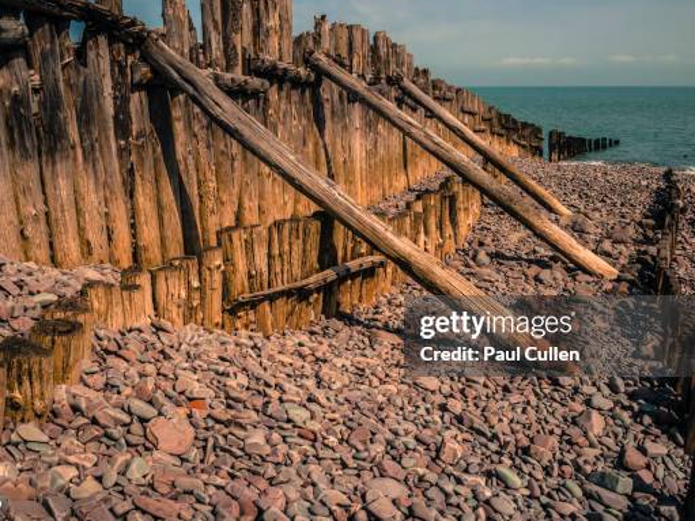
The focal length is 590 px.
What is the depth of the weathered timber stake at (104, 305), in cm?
360.2
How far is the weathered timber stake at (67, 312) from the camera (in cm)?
321.7
